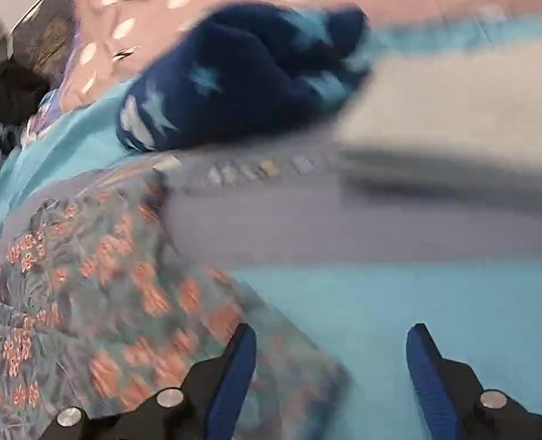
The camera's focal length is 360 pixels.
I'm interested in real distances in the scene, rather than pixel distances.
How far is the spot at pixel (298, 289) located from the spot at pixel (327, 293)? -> About 1.4 centimeters
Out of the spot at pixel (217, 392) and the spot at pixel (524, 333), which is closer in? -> The spot at pixel (217, 392)
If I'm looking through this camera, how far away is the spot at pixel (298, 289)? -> About 15.7 centimeters
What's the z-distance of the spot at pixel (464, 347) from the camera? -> About 11.4 centimeters
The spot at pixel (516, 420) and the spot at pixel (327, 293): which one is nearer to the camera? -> The spot at pixel (516, 420)
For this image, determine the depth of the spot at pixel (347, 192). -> About 18.5 centimeters
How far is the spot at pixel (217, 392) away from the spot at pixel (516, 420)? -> About 7.2 centimeters
